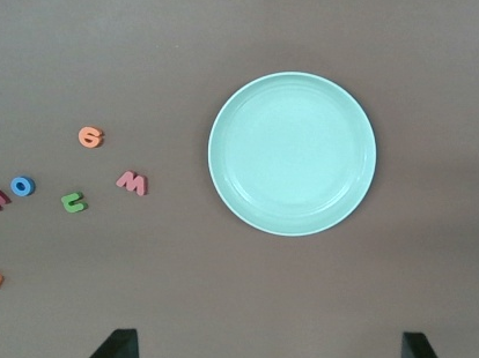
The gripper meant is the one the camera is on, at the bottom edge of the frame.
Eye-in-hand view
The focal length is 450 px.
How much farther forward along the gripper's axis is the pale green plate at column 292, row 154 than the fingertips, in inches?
15.6
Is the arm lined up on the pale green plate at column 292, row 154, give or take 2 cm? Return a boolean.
False
